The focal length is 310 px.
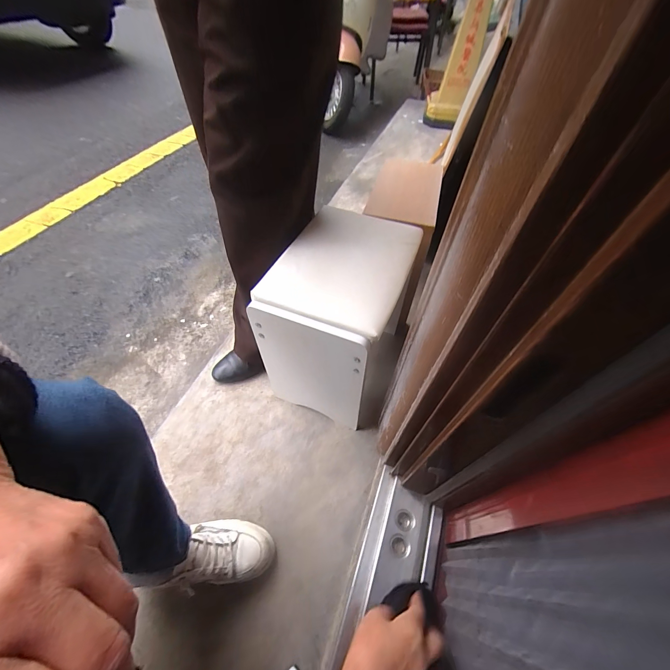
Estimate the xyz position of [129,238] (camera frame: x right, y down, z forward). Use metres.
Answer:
(-0.962, -0.450, 1.441)

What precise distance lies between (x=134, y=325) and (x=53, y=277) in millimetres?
544

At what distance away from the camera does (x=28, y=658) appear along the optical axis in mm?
107

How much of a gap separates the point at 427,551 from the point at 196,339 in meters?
0.910

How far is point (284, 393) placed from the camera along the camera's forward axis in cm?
75.8

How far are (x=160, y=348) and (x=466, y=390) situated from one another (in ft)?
3.309

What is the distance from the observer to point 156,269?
1305 millimetres

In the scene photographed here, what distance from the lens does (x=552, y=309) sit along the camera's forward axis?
0.201 m

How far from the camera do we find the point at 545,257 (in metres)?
0.181

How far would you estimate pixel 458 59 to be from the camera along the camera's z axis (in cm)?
155.0

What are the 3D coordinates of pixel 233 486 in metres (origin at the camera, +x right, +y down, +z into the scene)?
(-0.216, 0.324, 0.657)

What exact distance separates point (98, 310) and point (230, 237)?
0.902m

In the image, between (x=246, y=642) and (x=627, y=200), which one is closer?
(x=627, y=200)

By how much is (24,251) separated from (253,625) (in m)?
1.730

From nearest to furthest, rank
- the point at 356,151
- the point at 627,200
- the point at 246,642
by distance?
1. the point at 627,200
2. the point at 246,642
3. the point at 356,151

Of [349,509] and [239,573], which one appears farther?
[349,509]

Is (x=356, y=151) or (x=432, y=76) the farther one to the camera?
(x=432, y=76)

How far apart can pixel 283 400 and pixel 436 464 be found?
0.434 meters

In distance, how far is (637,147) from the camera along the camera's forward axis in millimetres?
131

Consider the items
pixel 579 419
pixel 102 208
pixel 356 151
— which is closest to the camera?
pixel 579 419

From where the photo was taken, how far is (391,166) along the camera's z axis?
734 mm

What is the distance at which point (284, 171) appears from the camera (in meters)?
0.509

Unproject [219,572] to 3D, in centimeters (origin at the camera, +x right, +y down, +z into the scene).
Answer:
(-19.2, 39.6, 51.3)
